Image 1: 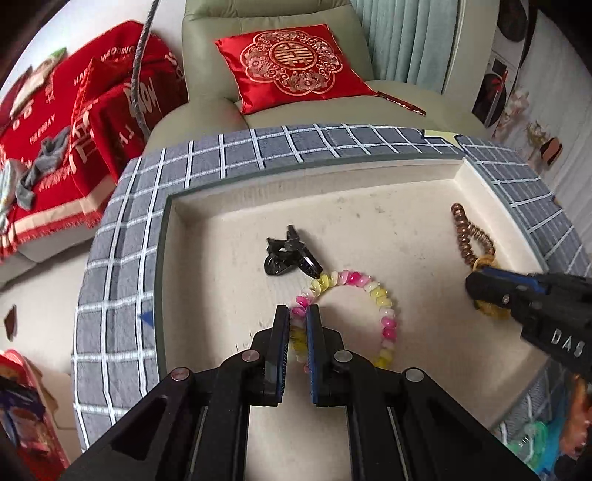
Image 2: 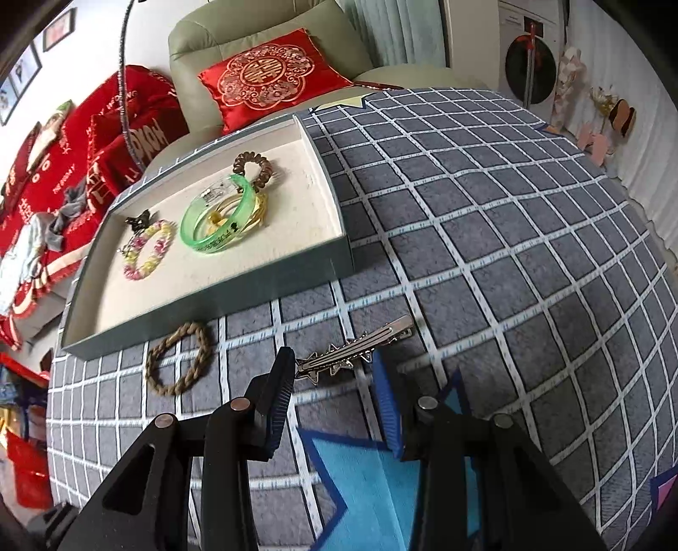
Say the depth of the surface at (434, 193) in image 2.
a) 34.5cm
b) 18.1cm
b) 18.1cm
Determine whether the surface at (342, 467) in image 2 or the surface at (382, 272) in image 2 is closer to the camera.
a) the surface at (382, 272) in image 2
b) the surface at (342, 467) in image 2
b) the surface at (342, 467) in image 2
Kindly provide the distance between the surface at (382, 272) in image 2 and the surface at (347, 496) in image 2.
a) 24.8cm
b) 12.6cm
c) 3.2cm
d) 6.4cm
b) 12.6cm
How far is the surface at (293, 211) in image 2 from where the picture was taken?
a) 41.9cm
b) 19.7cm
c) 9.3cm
b) 19.7cm
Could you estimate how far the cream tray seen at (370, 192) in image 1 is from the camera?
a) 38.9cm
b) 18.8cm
b) 18.8cm
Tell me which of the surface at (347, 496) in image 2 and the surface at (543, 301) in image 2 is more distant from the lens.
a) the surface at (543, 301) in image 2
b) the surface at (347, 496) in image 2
a) the surface at (543, 301) in image 2
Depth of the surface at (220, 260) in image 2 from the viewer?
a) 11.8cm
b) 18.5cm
b) 18.5cm
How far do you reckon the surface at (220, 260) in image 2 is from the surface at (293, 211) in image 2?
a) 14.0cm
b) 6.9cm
b) 6.9cm
